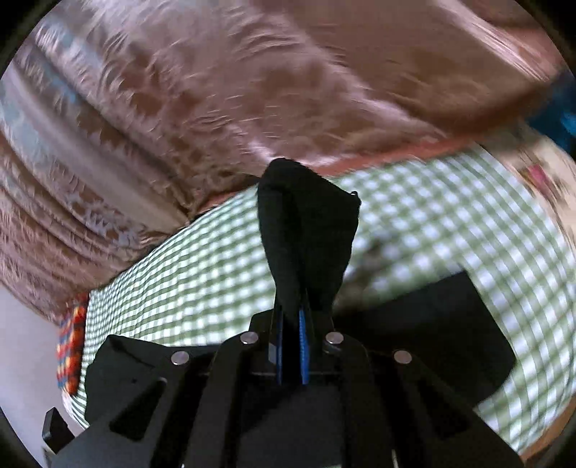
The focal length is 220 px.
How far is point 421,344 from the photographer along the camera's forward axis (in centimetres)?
16.6

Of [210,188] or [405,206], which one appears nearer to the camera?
[405,206]

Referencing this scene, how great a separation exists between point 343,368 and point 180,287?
0.40m

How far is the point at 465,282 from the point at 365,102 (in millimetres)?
260

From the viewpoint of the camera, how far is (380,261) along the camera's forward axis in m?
0.24

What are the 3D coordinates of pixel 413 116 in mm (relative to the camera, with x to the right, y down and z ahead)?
(191, -190, 256)

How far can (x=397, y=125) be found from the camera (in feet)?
0.89

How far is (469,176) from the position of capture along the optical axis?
229 mm

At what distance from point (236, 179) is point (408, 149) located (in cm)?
35.1

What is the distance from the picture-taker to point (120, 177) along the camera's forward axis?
1.145 ft

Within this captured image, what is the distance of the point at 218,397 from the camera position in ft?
0.16

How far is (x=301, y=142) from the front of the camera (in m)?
0.33

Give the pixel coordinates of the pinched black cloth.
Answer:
[306,230]

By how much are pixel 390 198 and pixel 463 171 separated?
13.2 cm

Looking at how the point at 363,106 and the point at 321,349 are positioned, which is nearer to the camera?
the point at 321,349

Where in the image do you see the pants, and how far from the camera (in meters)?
(449, 324), 0.160 meters

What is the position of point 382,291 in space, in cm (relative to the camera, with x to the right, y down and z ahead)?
(10.4, 5.4, 22.0)

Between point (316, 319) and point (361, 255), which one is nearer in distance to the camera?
point (316, 319)

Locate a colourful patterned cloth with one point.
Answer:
(70, 353)

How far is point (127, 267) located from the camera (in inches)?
22.83
